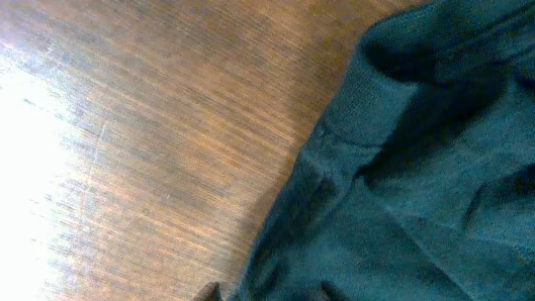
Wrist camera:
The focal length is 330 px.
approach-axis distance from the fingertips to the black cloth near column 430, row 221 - 2.0 cm
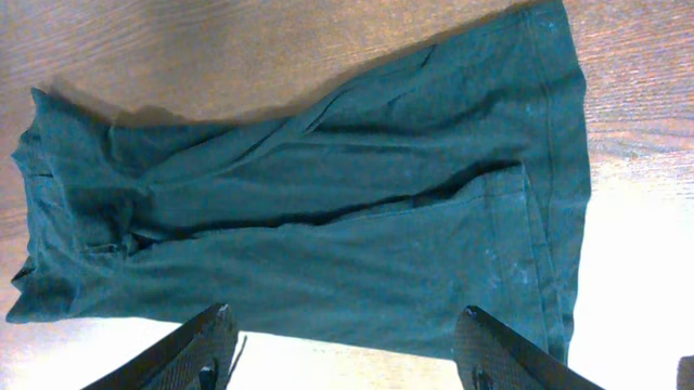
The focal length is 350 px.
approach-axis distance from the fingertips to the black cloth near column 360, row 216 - 17.9 cm
